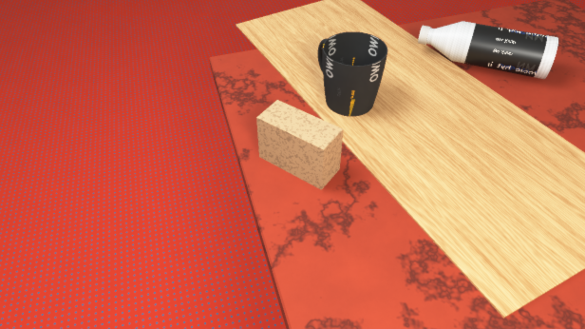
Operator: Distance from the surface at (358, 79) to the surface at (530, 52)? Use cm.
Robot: 27.9
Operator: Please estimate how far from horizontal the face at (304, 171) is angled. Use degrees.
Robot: 90
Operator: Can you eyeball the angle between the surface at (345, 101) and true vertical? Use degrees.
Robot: 7
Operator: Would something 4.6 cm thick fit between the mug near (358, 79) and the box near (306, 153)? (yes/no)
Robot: Yes.
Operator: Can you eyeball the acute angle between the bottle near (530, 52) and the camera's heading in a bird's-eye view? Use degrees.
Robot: 67
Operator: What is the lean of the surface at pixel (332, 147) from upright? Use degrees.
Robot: 1
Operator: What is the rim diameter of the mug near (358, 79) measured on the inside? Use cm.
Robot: 8.5
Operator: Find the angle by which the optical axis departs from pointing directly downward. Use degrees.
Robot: 44
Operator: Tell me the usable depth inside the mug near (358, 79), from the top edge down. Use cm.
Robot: 9.0
